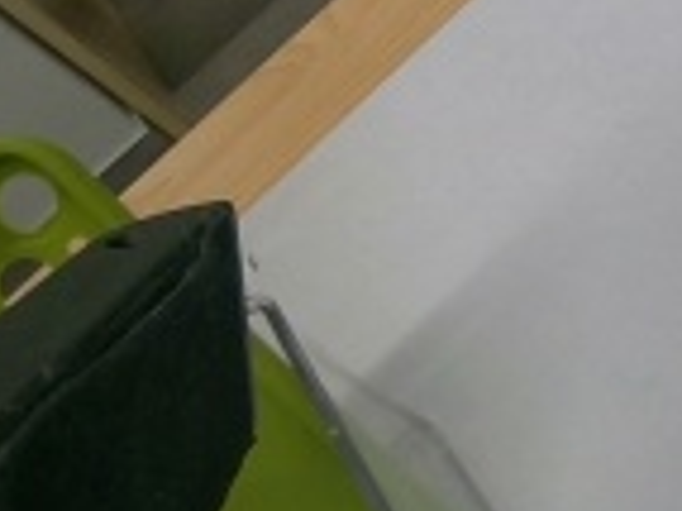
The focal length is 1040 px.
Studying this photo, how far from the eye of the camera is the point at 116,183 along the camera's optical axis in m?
1.546

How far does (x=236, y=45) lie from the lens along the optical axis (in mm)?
1639

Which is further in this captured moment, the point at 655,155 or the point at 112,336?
the point at 655,155

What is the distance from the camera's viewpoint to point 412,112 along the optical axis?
36.4 centimetres

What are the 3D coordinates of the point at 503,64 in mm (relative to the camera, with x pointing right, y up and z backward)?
(55, 65, -349)

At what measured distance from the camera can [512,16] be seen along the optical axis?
0.358m

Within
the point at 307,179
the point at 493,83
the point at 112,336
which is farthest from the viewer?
the point at 307,179

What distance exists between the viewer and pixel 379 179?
359 mm

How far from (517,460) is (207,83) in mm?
1412

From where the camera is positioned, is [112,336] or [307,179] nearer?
[112,336]

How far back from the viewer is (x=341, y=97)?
42.6 centimetres

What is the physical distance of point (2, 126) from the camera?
4.738ft

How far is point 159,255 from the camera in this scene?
0.088 meters

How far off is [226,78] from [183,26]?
19.5 centimetres

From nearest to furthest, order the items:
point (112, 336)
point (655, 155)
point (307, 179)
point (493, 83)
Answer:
1. point (112, 336)
2. point (655, 155)
3. point (493, 83)
4. point (307, 179)

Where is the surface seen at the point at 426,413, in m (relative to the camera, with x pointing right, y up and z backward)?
(0.025, -0.045, -0.300)

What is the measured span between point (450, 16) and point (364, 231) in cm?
11.3

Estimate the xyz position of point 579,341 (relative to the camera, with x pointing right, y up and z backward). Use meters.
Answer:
(0.065, -0.024, -0.279)

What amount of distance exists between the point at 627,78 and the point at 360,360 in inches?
4.72

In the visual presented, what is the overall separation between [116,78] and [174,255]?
1429mm

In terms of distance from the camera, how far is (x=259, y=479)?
0.253 meters

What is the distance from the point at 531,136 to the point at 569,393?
0.300 feet
